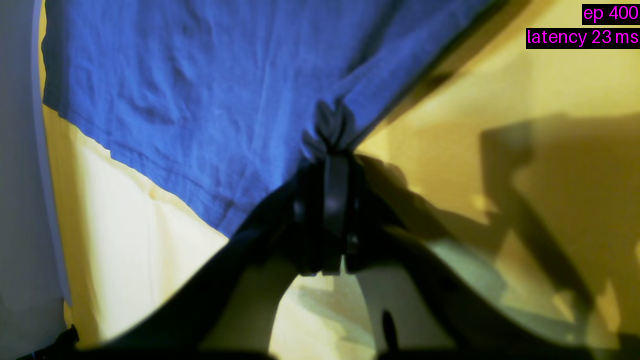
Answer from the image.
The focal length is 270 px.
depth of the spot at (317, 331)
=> 132 mm
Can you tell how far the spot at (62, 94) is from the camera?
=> 219 mm
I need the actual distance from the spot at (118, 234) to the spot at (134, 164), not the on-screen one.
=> 90 mm
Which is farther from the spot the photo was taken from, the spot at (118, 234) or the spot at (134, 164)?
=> The spot at (118, 234)
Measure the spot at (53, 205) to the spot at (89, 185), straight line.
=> 124 mm
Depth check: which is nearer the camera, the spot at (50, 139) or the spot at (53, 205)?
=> The spot at (50, 139)
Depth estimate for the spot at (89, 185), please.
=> 237 mm
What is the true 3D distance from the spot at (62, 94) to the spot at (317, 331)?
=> 271 mm
